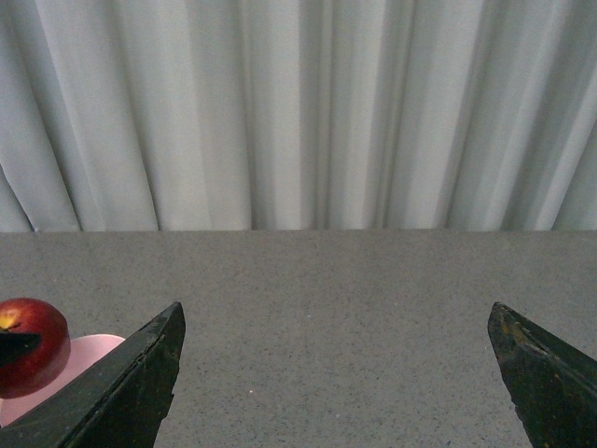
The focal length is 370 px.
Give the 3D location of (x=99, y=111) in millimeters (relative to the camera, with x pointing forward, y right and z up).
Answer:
(558, -302, 177)

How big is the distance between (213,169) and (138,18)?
23.9 centimetres

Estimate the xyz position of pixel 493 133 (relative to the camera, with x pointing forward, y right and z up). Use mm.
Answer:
(646, 341, 167)

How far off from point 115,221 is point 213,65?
33.5cm

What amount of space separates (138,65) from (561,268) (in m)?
0.741

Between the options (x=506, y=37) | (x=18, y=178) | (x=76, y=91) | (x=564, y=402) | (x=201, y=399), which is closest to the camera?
(x=564, y=402)

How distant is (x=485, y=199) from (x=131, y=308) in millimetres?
640

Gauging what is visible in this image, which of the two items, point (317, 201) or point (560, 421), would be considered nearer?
point (560, 421)

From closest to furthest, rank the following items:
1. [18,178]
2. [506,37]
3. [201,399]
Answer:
[201,399], [506,37], [18,178]

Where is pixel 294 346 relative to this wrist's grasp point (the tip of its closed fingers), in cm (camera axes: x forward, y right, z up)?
(35.6, -1.4, -12.3)

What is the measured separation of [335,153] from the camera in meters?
0.672

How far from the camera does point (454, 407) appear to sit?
38.8 cm

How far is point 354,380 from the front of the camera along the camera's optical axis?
41.5 centimetres

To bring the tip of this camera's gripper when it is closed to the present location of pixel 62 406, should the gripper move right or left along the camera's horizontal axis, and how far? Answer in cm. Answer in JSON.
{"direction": "left", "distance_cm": 4.9}

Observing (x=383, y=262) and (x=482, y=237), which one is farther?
(x=482, y=237)

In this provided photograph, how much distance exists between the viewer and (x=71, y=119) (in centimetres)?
55.8

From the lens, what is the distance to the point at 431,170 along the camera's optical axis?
0.667 metres

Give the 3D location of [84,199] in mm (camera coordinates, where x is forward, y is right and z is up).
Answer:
(661, -385, 53)

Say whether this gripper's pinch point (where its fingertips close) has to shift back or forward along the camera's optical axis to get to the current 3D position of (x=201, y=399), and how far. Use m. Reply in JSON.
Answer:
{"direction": "forward", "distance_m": 0.293}

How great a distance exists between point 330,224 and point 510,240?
333 millimetres

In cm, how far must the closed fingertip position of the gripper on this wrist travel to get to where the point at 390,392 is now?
35.1

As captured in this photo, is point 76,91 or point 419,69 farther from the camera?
point 419,69

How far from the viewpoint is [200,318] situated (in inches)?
19.60

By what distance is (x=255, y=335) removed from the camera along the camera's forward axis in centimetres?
47.1

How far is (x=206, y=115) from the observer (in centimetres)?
57.9

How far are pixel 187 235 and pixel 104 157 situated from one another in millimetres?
187

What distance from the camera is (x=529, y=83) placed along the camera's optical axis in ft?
1.903
